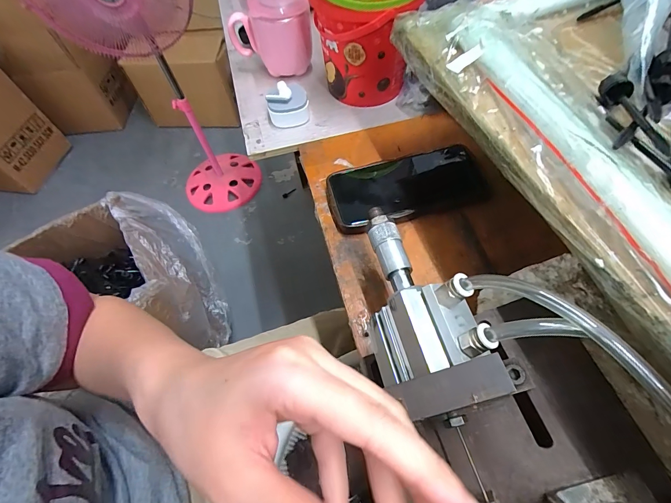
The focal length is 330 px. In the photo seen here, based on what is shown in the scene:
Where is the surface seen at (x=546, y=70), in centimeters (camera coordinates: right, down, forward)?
(14.5, -12.4, 22.8)

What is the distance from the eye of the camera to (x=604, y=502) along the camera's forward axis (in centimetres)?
17.9

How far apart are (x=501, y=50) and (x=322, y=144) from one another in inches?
8.96

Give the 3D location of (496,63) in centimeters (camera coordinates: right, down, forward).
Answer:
(11.2, -13.1, 23.2)

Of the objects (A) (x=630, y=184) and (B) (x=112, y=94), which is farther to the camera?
(B) (x=112, y=94)

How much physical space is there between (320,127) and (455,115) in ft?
0.75

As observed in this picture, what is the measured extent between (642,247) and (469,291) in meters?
0.08

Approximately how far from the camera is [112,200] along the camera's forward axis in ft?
2.46

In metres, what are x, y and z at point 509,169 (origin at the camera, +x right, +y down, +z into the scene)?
(0.108, -0.051, 0.206)

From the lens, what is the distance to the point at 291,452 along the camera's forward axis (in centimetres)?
42.7

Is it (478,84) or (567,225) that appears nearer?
(567,225)

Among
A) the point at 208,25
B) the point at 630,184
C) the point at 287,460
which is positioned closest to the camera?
the point at 630,184

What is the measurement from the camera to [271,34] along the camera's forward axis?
45.0 cm

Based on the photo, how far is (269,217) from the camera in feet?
4.15

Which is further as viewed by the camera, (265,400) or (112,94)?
(112,94)

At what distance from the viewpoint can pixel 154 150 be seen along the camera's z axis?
1.53 meters

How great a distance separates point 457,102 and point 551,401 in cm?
21.2

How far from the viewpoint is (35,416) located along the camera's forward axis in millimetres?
199

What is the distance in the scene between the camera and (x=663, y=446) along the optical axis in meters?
0.20

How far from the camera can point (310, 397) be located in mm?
123

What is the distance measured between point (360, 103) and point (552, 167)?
31.3 centimetres

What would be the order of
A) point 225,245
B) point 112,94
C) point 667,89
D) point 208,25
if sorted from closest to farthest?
point 667,89
point 225,245
point 208,25
point 112,94

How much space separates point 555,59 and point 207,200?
1.26m
